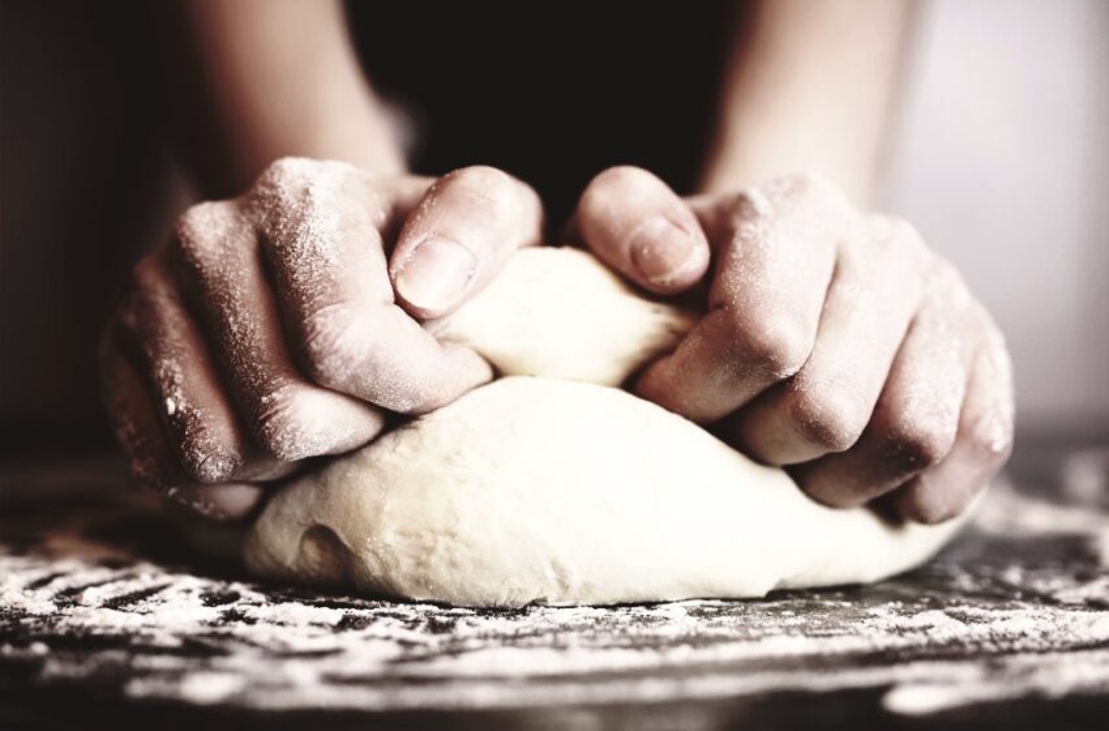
Please report the distance between the lens and the kneaded dough near (564, 478). Answer: Roughly 38.7 centimetres.
Please report the distance between the lens and the spot at pixel (187, 296). Answer: Roughly 41.4 centimetres.
Please report the distance between the lens and the spot at pixel (425, 226). Answer: Roughly 38.2 centimetres.
Please report the distance between the lens and the spot at pixel (826, 34). Answer: Roughly 53.5 centimetres.
